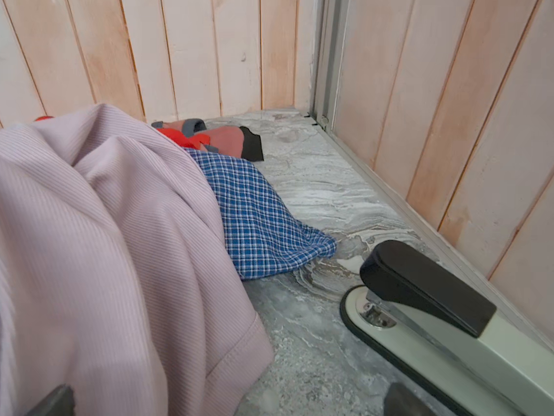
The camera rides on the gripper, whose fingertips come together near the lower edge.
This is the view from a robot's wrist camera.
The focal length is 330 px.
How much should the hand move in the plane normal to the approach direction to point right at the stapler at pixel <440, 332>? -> To line the gripper up with the stapler at pixel <440, 332> in its own frame, it should move 12 cm to the right and 4 cm down.
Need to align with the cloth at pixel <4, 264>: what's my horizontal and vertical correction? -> The offset is 7 cm to the left and 3 cm up.
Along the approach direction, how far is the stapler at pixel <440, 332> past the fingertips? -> 7 cm along the approach axis.
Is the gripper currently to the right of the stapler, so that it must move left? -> Nope
